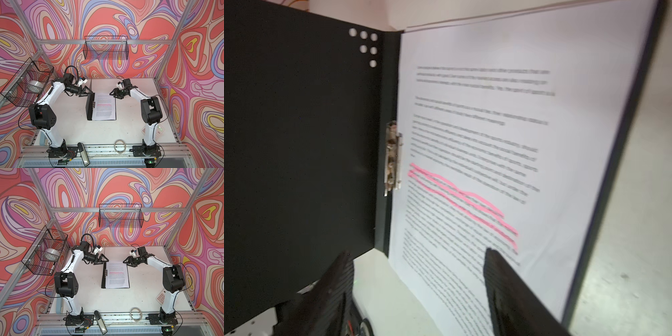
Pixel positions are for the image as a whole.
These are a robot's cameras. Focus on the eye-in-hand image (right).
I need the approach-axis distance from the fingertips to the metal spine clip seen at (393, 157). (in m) About 0.198m, forward only.
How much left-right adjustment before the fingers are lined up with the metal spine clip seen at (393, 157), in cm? Looks like 2.9cm left.
